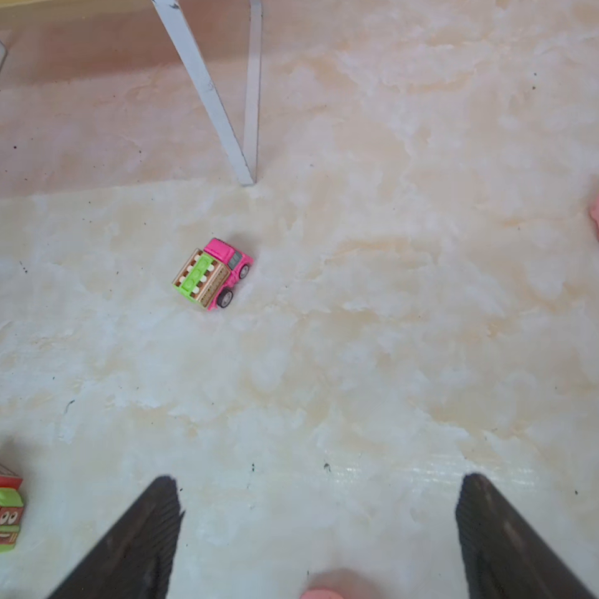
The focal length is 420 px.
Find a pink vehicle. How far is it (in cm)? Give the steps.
Pixel: (218, 267)
Edge pixels: (195, 303), (229, 245)
Span in pixels = √((229 − 195)² + (303 − 245)²) = 67 px
Real span ≈ 4.2 cm
Distance = focal length × real span / span in pixels = 420 × 4.2 / 67 = 26.3 cm
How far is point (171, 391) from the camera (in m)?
0.279
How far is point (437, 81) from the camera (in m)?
0.357
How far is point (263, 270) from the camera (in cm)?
30.7
